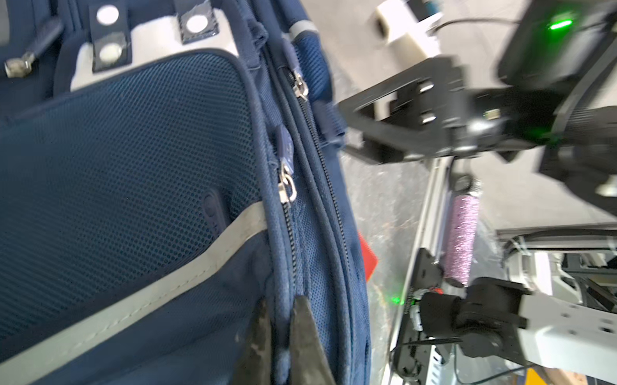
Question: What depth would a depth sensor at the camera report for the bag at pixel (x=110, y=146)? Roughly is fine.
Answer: 115 mm

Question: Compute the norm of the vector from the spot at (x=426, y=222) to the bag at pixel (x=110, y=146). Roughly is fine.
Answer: 551 mm

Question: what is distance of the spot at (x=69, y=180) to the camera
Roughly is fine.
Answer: 111 mm

